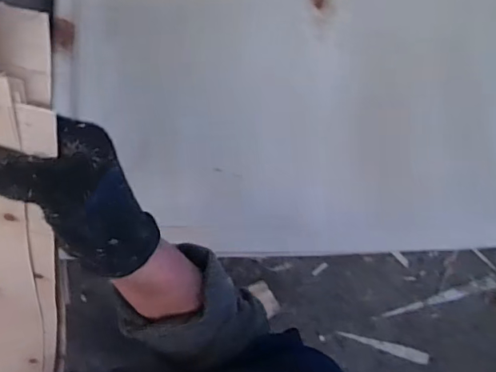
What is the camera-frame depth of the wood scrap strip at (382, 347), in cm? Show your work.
Opposite edges: (337, 331), (429, 362)
Actual size across the view ≈ 26.6 cm
Size in pixels = √((429 - 337)² + (362 - 331)²) = 97 px
Focal length ≈ 500 px
Distance = focal length × actual size / size in pixels = 500 × 26.6 / 97 = 137.1 cm
